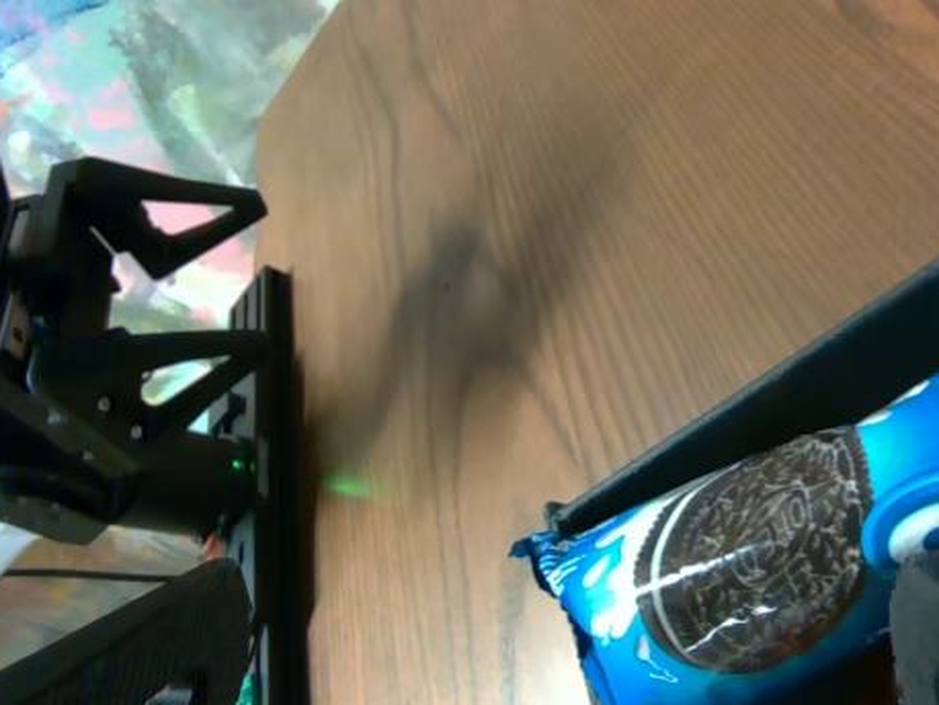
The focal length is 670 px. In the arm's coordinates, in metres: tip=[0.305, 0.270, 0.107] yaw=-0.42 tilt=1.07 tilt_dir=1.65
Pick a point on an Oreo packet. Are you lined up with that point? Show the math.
Oreo packet: pixel (720, 591)
Spot straight below the gripper: (681, 625)
Gap right in the image ≈ 0.007 m
Gap up in the image ≈ 0.005 m
Image right, in the arm's axes = (cos(yaw), sin(yaw)) = (cos(-0.42), sin(-0.42)) = (0.913, -0.408)
Image up, in the arm's axes = (-sin(yaw), cos(yaw)) = (0.408, 0.913)
Move = gap right × image right + gap up × image up = 0.007 × (0.913, -0.408) + 0.005 × (0.408, 0.913) = (0.008, 0.002) m
Goal = tip + move = (0.305, 0.270) + (0.008, 0.002) = (0.313, 0.272) m
Length of the move = √(0.008² + 0.002²) = 0.008 m
Lined up (within 0.02 m)? 0.008 < 0.02, so yes
